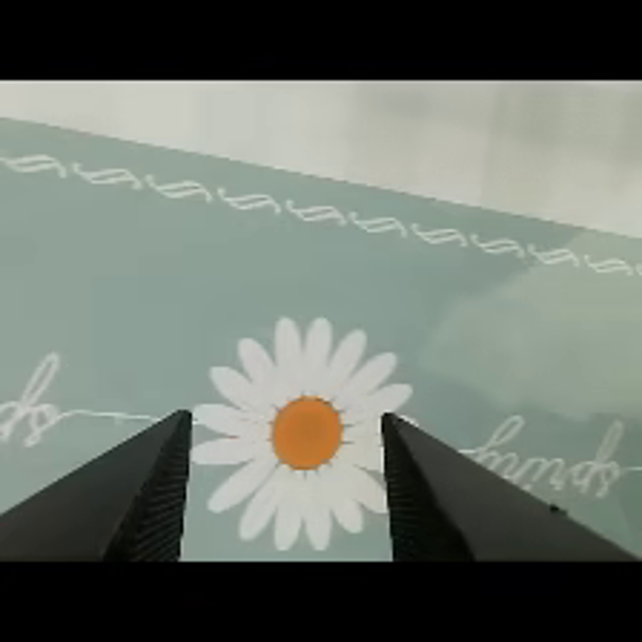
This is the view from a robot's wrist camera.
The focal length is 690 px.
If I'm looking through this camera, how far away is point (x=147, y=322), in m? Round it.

Close to 0.33 metres.

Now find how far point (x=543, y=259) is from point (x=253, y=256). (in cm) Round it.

Close to 16 centimetres.

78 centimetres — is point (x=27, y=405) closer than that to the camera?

Yes

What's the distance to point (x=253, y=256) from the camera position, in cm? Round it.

That's 34 centimetres.

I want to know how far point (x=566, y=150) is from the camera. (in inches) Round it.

It's about 15 inches away.

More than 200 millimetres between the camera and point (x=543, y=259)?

Yes

